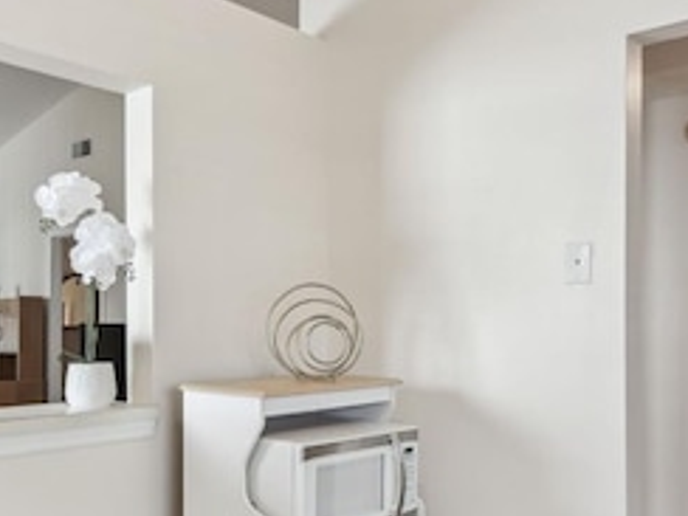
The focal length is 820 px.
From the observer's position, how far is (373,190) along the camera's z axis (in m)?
2.93

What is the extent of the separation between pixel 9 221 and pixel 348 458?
5.89 m

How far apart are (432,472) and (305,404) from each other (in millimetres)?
699

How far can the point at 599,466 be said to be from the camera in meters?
2.42

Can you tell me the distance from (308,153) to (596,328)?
1129 mm

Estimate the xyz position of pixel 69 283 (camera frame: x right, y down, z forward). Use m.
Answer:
(-2.21, 0.21, 6.30)

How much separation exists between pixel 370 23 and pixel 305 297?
0.98 m

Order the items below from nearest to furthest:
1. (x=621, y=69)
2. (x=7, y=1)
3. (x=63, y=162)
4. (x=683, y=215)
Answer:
1. (x=7, y=1)
2. (x=621, y=69)
3. (x=683, y=215)
4. (x=63, y=162)

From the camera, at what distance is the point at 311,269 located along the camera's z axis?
2943mm

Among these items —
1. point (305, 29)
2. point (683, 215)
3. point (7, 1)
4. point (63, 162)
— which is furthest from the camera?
point (63, 162)

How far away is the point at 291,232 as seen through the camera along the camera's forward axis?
285 centimetres

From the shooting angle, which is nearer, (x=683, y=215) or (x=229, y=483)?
(x=229, y=483)

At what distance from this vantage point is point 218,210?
2.56 metres

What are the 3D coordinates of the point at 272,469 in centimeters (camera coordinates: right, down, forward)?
(-20, 56, 210)

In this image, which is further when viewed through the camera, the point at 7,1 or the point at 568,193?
the point at 568,193

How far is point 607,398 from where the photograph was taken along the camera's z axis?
2412 millimetres

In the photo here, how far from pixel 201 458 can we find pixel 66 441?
383mm

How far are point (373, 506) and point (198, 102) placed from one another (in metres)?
1.30

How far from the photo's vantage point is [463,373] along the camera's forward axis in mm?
2695

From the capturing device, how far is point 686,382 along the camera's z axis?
4392 mm

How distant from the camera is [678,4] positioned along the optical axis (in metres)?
2.41

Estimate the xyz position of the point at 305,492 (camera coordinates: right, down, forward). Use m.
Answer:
(-0.11, 0.60, 2.06)

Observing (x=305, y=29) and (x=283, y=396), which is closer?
(x=283, y=396)
